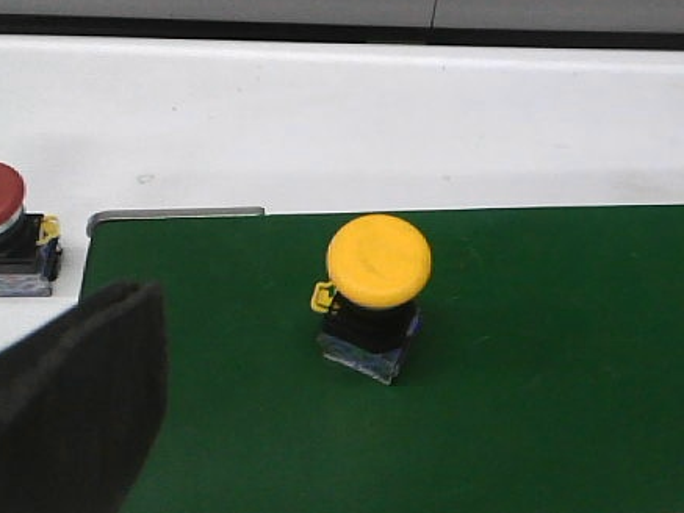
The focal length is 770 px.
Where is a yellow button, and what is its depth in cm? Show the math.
Location: (378, 255)
Opposite edges: (327, 261), (431, 261)
Size in the image = 431 - 327 = 104 px
Physical size ≈ 3.7 cm
Depth = focal length × physical size / size in the image = 770 × 3.7 / 104 = 27.4 cm
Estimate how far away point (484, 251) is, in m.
0.37
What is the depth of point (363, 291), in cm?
26.9
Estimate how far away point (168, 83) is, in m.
0.50
